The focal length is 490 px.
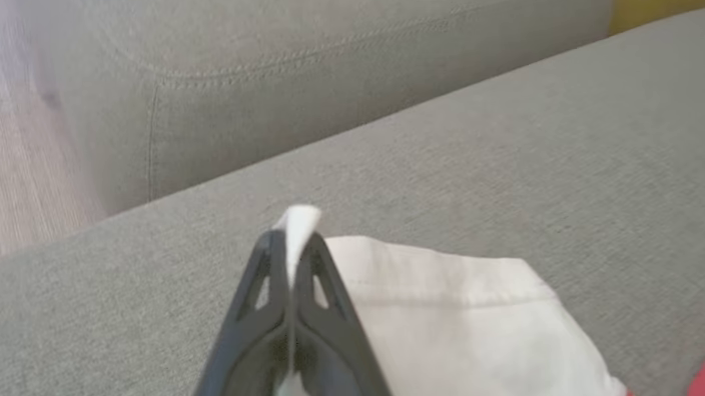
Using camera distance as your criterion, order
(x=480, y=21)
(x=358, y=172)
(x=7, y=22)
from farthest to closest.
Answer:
(x=7, y=22) > (x=480, y=21) > (x=358, y=172)

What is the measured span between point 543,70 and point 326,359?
0.338m

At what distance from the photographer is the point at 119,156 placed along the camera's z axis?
36.5cm

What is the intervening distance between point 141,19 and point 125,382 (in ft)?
0.927

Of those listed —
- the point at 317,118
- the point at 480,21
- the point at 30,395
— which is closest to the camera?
the point at 30,395

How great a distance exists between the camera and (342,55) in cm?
38.5

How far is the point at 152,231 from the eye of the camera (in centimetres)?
22.0

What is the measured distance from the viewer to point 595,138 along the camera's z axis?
0.294 metres

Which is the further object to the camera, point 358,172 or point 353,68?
point 353,68

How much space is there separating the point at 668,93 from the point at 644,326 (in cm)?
19.9

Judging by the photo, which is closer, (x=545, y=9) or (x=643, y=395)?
(x=643, y=395)

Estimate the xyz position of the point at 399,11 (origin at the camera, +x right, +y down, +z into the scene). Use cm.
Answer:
(3.7, -15.3, 41.0)

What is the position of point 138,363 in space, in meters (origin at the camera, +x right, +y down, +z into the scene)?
(-0.078, 0.061, 0.170)

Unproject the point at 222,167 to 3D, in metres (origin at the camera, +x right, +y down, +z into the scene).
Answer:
(-0.101, -0.024, 0.370)

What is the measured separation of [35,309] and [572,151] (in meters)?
0.277

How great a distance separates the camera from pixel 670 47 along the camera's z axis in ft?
1.303

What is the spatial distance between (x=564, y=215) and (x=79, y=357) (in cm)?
22.2

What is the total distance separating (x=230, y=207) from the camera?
236mm

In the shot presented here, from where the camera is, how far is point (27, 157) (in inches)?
26.06

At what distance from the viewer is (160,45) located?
1.113 ft

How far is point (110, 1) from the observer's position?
14.18 inches

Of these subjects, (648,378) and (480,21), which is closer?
(648,378)

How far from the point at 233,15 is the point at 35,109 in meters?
0.551
